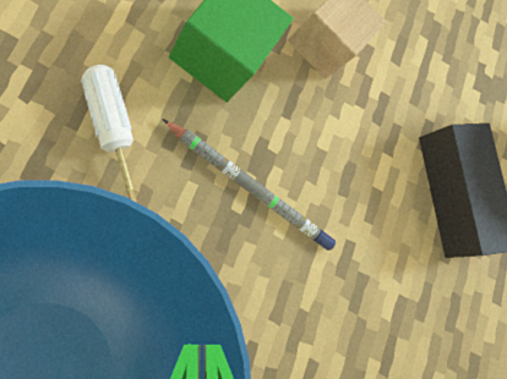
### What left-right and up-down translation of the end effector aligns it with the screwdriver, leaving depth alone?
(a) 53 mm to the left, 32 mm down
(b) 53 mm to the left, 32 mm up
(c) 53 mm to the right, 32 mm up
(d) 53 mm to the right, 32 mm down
(b)

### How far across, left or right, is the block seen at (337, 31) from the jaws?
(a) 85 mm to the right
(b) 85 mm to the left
(a)

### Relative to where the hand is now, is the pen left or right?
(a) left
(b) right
(b)

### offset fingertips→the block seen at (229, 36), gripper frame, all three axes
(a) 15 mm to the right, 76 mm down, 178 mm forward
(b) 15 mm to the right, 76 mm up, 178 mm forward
(b)

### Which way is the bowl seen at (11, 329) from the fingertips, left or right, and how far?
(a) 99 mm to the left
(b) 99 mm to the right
(a)

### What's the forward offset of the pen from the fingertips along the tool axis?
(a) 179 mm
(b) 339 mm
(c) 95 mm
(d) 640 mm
(a)

